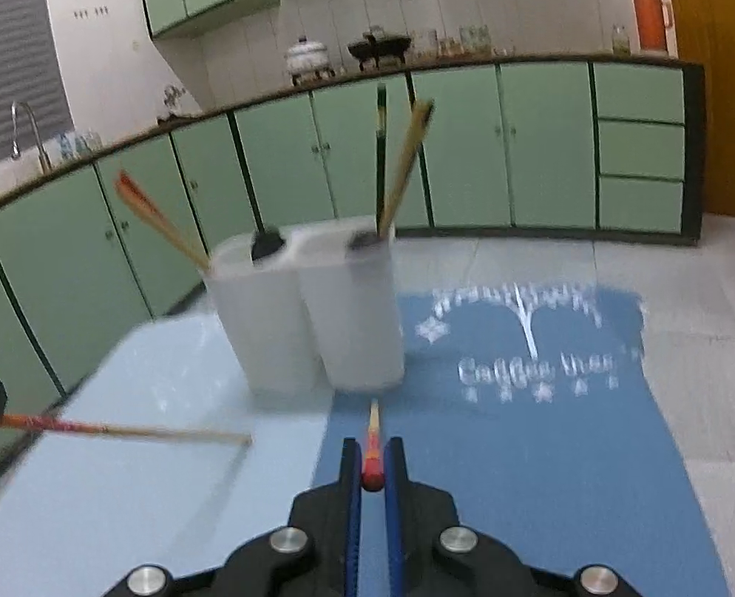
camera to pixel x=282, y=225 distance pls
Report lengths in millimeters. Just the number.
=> 2350
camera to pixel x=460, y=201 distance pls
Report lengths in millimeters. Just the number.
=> 1917
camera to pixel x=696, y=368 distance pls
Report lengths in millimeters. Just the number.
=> 979
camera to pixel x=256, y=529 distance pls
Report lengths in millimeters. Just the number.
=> 260
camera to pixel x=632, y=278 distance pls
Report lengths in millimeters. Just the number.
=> 1435
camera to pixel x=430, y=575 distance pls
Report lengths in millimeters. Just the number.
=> 67
